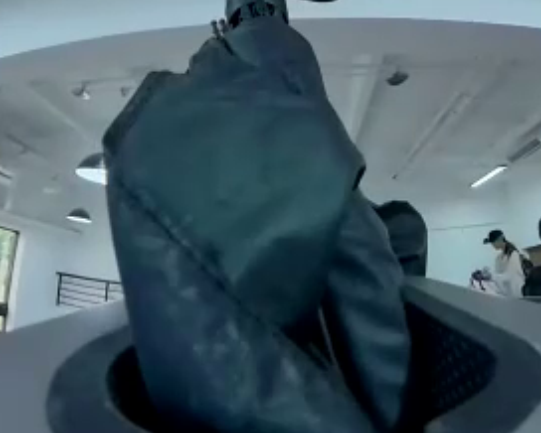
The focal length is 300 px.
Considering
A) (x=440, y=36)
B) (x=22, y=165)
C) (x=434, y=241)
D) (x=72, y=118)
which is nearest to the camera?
(x=440, y=36)

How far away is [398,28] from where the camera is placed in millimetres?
926

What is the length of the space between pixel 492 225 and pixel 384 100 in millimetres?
4930

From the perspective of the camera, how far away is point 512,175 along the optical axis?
20.970 ft

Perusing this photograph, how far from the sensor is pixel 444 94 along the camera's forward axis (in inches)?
148.15

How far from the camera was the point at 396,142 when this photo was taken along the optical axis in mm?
5347

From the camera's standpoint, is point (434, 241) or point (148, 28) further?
point (434, 241)

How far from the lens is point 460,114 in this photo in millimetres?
3900

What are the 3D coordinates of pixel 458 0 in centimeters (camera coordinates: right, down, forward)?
(76.5, -82.9, 86.6)

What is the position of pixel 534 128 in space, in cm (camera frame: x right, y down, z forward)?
(474.8, -132.6, 413.8)

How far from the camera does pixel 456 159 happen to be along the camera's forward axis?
5687 millimetres

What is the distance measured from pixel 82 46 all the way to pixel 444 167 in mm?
6983

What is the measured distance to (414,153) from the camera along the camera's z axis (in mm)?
5499

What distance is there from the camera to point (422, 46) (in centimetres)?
100.9

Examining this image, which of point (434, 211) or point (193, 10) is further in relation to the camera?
point (434, 211)

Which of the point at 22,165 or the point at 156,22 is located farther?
the point at 22,165

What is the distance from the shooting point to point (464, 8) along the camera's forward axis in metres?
0.857

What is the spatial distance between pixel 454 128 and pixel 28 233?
9.233 metres

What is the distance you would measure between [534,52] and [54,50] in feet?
7.253

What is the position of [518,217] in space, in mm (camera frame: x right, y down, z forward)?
(6022, 341, 6189)

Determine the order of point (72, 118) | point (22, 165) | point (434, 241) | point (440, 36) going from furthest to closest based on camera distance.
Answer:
point (434, 241) > point (22, 165) > point (72, 118) > point (440, 36)

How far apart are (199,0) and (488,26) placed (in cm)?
119.3

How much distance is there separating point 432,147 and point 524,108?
1.827 metres
